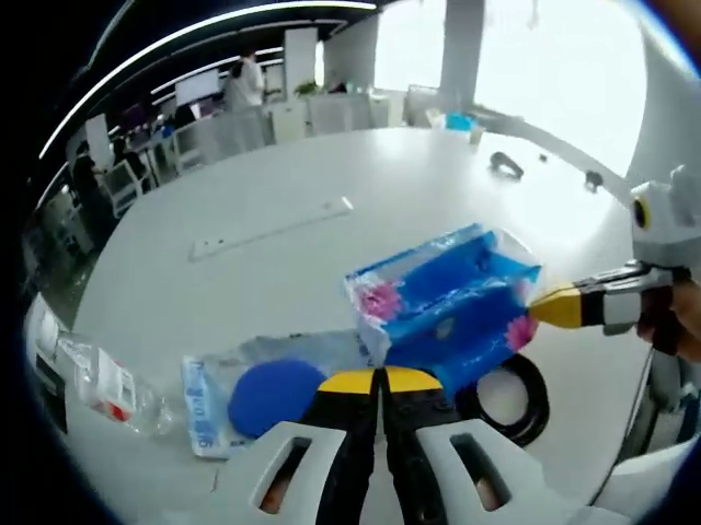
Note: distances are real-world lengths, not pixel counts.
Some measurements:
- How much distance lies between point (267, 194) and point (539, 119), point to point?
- 91.0 in
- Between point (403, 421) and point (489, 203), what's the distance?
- 19.2 in
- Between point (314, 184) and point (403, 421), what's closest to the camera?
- point (403, 421)
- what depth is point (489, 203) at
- 17.4 in
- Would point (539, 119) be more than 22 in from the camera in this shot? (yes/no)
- yes
